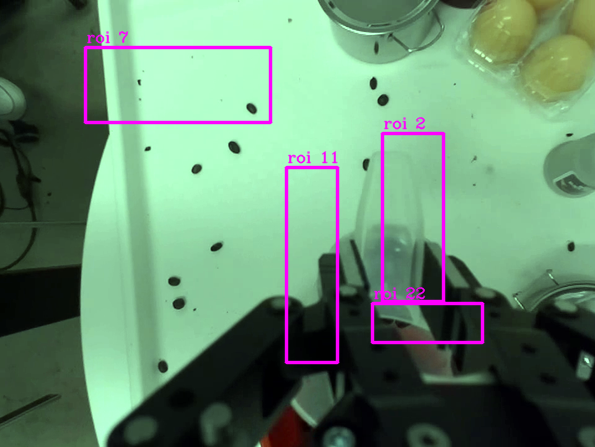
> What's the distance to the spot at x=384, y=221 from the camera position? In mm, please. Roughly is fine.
Looks like 175 mm.
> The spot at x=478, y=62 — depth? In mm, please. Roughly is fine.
That's 367 mm.
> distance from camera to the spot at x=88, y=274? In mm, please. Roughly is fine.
It's roughly 447 mm from the lens.
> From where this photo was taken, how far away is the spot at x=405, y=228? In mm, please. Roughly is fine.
Approximately 172 mm.
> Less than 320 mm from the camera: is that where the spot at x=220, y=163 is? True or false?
False.
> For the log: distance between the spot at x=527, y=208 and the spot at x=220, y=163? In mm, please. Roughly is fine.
Around 269 mm, point to point.
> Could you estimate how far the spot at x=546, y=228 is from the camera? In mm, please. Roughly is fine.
368 mm, roughly.
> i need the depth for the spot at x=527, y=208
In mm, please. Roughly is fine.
Roughly 371 mm from the viewpoint.
